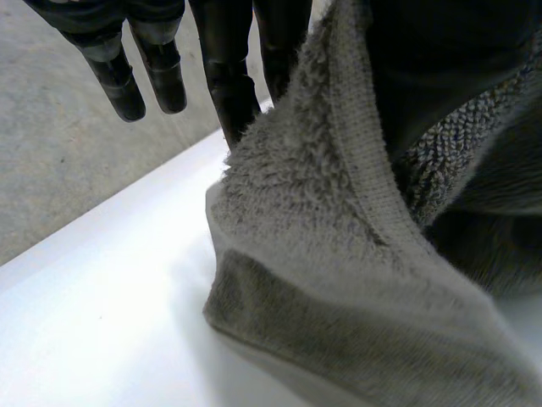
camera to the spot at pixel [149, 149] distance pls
658 millimeters

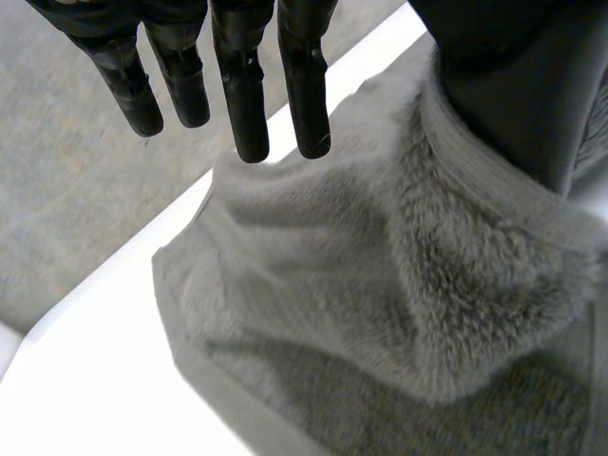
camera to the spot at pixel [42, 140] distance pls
555 millimeters

